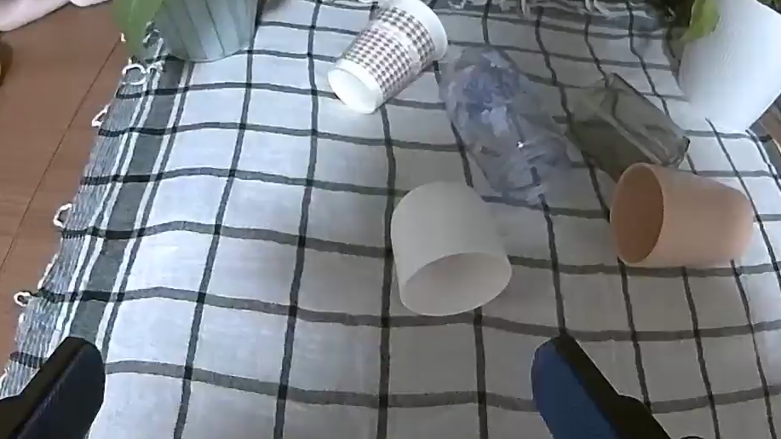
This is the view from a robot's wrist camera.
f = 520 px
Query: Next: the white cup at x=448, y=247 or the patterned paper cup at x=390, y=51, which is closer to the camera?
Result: The white cup, it seems.
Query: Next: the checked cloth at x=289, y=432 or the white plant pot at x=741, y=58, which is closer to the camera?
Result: The checked cloth, it seems.
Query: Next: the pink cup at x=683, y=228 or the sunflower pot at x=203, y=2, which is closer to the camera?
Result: The pink cup, it seems.
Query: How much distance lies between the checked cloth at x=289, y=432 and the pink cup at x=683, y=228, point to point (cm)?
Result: My estimate is 28.9 cm.
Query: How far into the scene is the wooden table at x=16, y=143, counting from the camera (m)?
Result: About 0.448 m from the camera.
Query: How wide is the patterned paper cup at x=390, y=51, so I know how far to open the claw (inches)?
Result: Best guess: 2.4 in.
